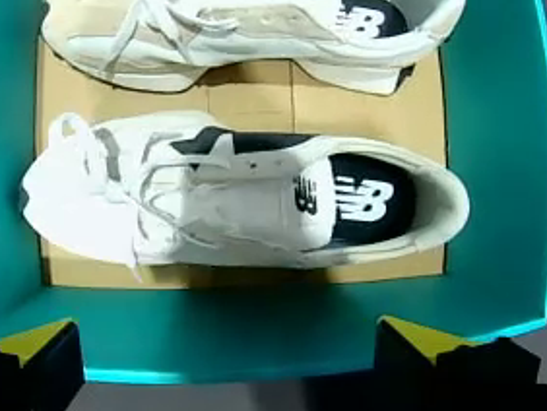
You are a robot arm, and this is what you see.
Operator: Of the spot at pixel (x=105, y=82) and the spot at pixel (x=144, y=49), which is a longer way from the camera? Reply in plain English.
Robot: Of the spot at pixel (x=105, y=82) and the spot at pixel (x=144, y=49), the one farther from the camera is the spot at pixel (x=105, y=82).
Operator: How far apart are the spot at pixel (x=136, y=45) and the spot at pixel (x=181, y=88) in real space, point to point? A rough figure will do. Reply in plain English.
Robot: The real-world distance between the spot at pixel (x=136, y=45) and the spot at pixel (x=181, y=88) is approximately 6 cm.
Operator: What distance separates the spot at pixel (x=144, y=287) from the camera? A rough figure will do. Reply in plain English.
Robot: The distance between the lens and the spot at pixel (x=144, y=287) is 31 cm.
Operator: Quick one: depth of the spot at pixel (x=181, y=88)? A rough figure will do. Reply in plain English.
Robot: The spot at pixel (x=181, y=88) appears at a camera distance of 29 cm.
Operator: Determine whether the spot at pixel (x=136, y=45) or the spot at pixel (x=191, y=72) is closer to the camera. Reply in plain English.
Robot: Comparing how far the spot at pixel (x=136, y=45) and the spot at pixel (x=191, y=72) are from the camera, the nearer is the spot at pixel (x=136, y=45).
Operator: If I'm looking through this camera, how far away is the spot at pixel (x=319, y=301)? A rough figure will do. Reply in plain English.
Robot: The picture puts the spot at pixel (x=319, y=301) at a depth of 30 cm.
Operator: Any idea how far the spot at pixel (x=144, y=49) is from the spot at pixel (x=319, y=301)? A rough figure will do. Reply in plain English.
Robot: Taking depth into account, the spot at pixel (x=144, y=49) and the spot at pixel (x=319, y=301) are 21 cm apart.
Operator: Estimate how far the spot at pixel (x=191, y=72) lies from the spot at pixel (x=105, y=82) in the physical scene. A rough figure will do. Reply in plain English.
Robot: A string stretched from the spot at pixel (x=105, y=82) to the spot at pixel (x=191, y=72) would measure 7 cm.
